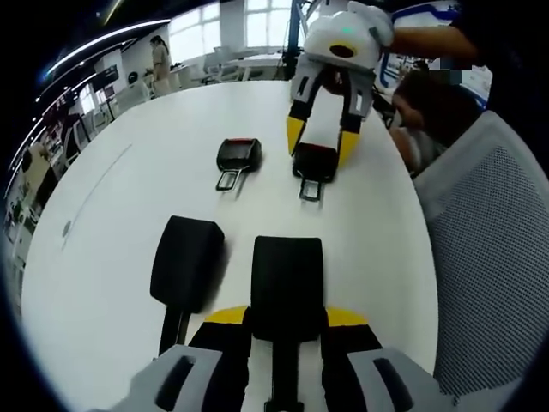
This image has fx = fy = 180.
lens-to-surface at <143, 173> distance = 21.5 centimeters
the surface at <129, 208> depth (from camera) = 17.9 centimeters
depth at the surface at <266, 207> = 18.3 centimeters
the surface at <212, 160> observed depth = 22.7 centimeters
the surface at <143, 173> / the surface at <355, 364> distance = 31.9 centimeters
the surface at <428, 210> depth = 20.8 centimeters
